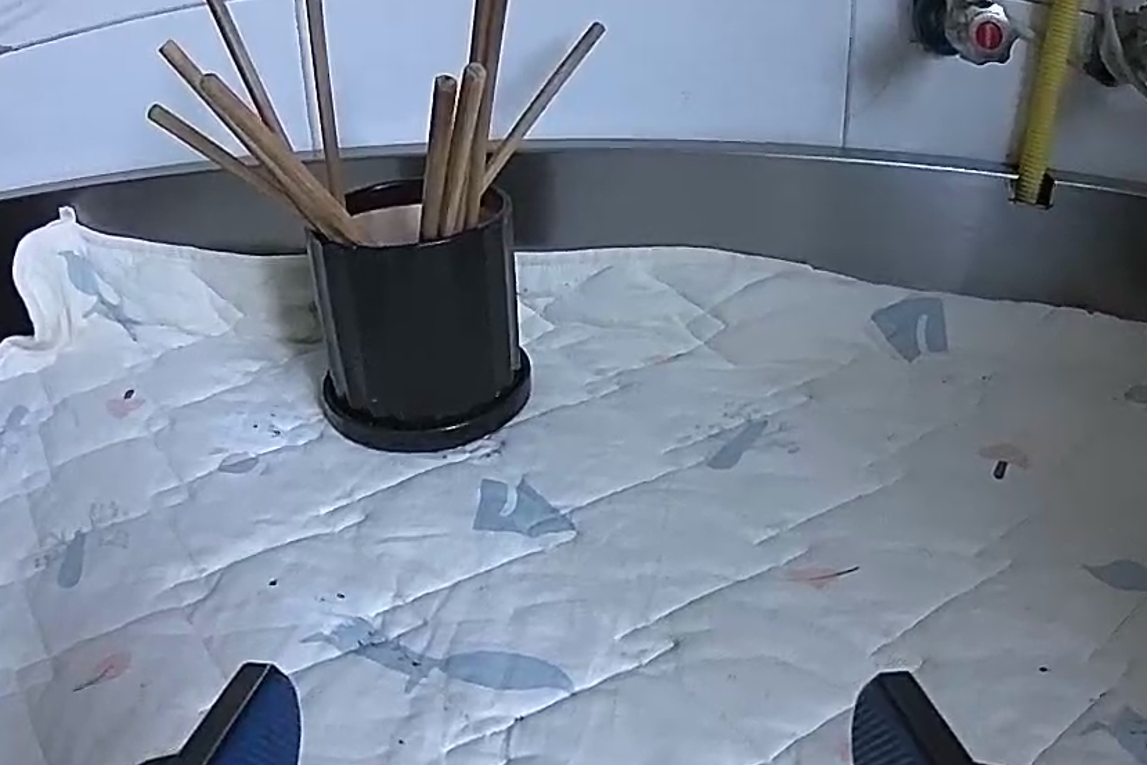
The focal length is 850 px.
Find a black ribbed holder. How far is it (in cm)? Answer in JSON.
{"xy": [415, 320], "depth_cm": 39.2}
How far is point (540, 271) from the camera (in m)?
0.510
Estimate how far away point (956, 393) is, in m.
0.440
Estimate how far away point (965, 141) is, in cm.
46.7
